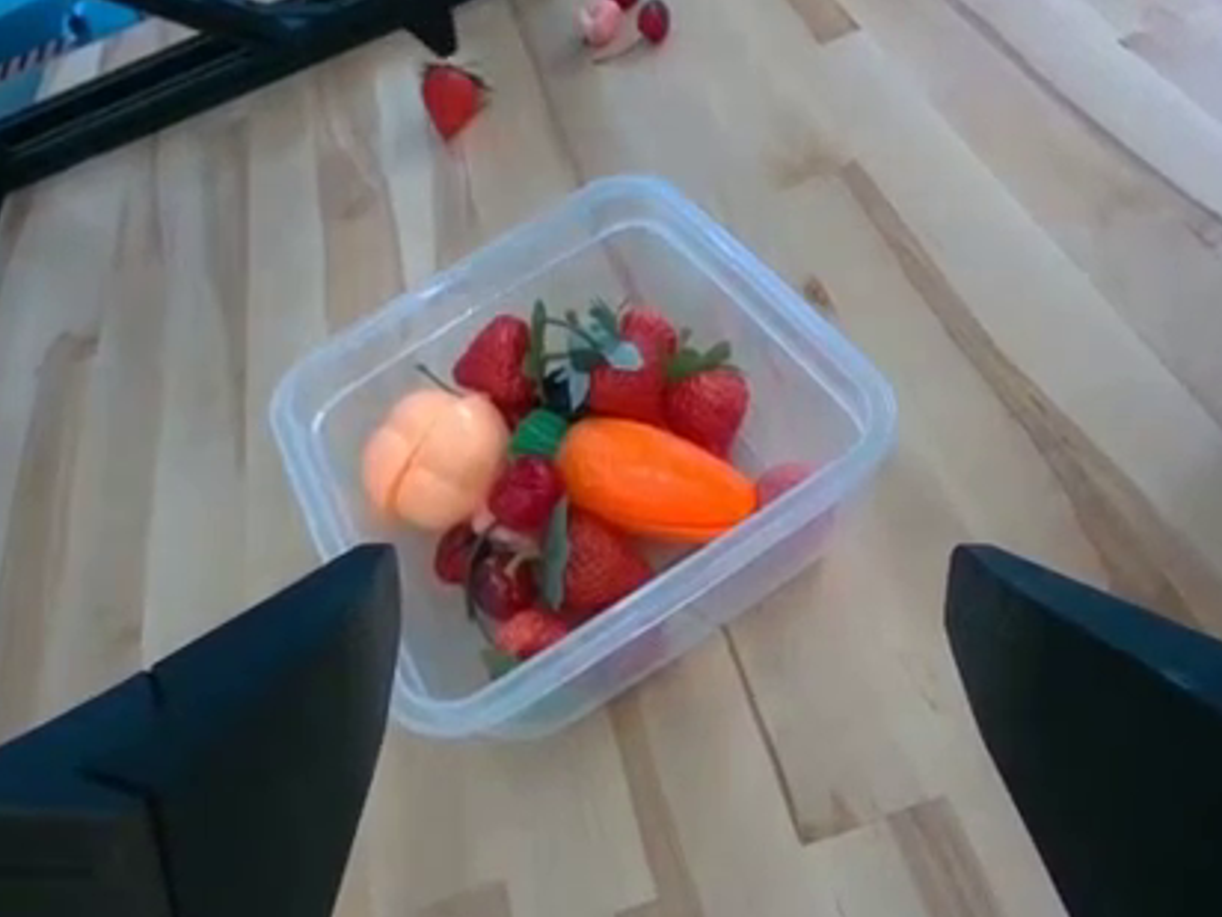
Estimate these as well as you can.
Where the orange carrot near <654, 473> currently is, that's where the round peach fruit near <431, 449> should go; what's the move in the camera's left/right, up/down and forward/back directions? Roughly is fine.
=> Right by 8 cm, down by 1 cm, back by 2 cm.
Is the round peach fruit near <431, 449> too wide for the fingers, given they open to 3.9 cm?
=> Yes.
